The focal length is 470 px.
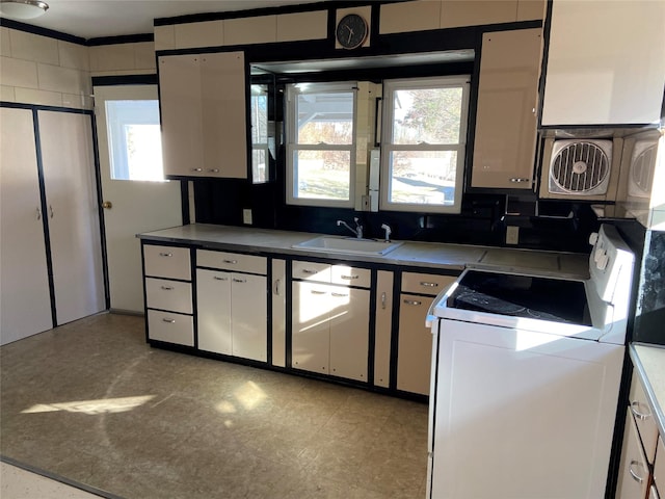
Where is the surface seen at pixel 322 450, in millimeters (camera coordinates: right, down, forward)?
(-52, 1050, 2461)

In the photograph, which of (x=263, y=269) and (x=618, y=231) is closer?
(x=618, y=231)

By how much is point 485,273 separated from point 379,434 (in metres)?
1.05

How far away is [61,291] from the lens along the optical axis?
411cm

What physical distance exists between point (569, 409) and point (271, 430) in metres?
1.55

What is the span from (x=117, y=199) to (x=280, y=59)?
2126 mm

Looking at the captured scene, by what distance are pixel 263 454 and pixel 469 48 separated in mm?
2471

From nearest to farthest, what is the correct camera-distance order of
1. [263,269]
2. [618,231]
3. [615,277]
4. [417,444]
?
[615,277] < [618,231] < [417,444] < [263,269]

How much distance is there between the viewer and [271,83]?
351 centimetres

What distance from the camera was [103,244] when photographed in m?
4.42

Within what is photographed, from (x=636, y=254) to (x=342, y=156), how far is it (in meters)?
2.16

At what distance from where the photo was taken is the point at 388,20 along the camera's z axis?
280cm

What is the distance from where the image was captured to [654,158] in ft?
5.11

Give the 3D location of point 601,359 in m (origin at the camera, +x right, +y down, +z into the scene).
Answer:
(0.98, 0.40, 1.71)

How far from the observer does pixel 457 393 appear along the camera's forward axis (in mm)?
1894

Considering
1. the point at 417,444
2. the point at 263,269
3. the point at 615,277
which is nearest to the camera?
the point at 615,277

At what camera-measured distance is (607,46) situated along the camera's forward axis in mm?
1634

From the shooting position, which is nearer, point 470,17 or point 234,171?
point 470,17

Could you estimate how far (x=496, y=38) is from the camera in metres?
2.58

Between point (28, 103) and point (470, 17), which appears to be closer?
point (470, 17)

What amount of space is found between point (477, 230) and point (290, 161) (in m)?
1.48

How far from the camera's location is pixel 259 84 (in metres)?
3.38

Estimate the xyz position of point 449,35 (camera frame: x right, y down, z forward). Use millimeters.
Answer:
(666, -1217, 2684)
